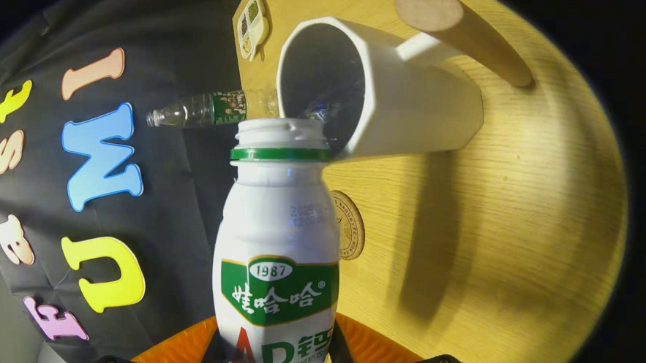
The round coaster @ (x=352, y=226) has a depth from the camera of 27.5 cm.
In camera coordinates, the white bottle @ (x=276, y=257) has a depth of 7.4 cm.
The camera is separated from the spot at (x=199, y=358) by 6.1 cm.
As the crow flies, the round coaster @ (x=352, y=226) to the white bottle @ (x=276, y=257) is 20.9 cm.
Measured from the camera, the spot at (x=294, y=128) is 8.2 cm away.
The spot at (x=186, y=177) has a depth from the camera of 61.2 cm.
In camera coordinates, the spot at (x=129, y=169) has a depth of 51.8 cm.
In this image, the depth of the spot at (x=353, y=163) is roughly 26.0 cm.
